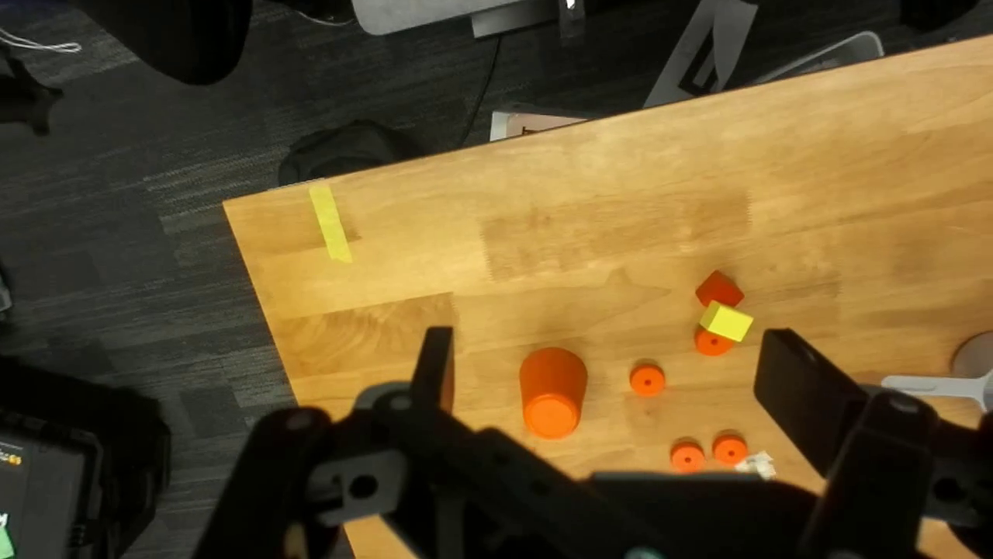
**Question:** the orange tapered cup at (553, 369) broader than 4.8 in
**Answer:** No.

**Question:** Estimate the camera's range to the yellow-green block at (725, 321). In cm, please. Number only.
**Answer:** 53.9

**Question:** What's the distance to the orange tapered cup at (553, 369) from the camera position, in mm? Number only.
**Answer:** 602

